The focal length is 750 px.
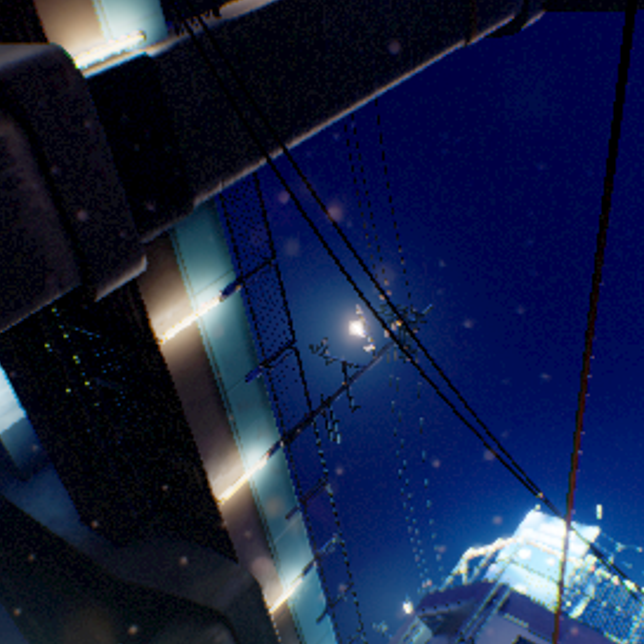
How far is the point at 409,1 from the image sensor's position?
19470 millimetres

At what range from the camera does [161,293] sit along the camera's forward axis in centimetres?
1625

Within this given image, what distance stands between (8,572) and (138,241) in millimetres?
30725

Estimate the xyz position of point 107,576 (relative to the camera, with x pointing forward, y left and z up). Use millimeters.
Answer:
(21253, 6273, -7467)

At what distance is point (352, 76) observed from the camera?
1846 cm

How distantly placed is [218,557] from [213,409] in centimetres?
507

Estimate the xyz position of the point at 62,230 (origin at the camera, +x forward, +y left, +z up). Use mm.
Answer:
(13242, 4564, 1560)

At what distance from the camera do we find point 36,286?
42.9 feet

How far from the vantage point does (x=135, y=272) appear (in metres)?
14.7

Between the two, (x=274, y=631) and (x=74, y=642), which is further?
(x=74, y=642)

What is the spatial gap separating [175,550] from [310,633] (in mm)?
6109

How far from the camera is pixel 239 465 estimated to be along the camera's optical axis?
64.0 feet

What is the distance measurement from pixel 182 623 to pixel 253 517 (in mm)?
3373

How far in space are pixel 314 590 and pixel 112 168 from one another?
1565 cm

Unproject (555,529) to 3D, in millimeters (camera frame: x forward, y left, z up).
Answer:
(27686, -8600, -7776)

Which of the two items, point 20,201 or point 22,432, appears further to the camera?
point 22,432

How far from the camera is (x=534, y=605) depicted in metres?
23.5

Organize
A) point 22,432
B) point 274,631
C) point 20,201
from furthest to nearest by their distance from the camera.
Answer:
1. point 22,432
2. point 274,631
3. point 20,201

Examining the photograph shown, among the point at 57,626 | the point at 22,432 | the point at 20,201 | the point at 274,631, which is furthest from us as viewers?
the point at 57,626

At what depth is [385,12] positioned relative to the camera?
1888cm

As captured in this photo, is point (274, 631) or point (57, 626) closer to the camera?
point (274, 631)

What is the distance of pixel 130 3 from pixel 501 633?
1988 centimetres

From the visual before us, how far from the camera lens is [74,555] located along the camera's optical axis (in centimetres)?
2247
